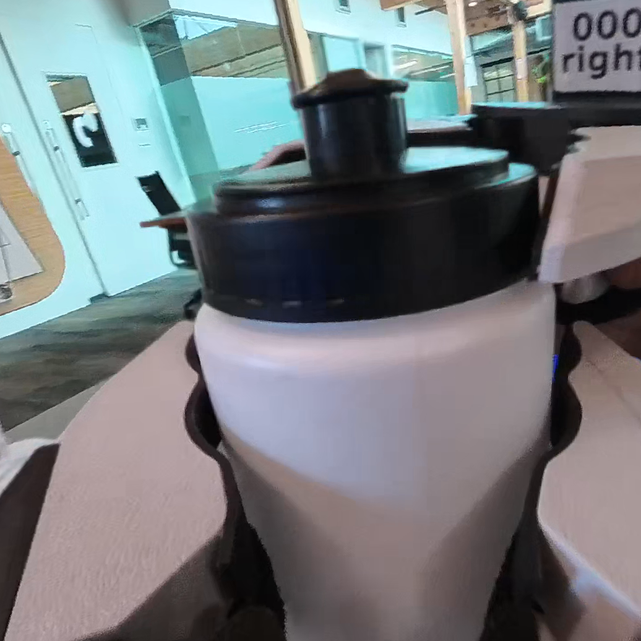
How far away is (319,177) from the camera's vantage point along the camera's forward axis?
0.077 metres

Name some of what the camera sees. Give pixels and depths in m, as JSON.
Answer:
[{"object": "white bottle", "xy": [375, 410], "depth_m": 0.074}]

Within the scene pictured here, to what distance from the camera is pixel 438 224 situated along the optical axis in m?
0.069

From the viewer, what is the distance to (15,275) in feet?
1.489

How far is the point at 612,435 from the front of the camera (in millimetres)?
78

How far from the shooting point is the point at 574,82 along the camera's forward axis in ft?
0.608

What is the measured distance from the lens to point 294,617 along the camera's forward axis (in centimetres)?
9.8

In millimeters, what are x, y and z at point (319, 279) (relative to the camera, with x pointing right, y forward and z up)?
(1, 72, 6)

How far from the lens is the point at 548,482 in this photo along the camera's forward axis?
0.071 metres

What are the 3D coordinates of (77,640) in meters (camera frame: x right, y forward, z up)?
(-0.028, 0.060, -0.038)

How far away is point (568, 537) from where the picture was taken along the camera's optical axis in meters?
0.063
